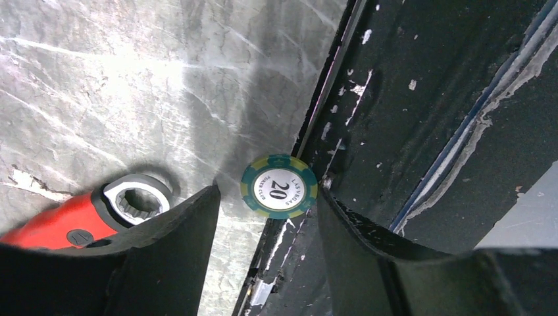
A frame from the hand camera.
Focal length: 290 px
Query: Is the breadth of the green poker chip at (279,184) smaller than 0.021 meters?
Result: No
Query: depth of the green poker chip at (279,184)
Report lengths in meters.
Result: The green poker chip at (279,184) sits about 0.140 meters away.
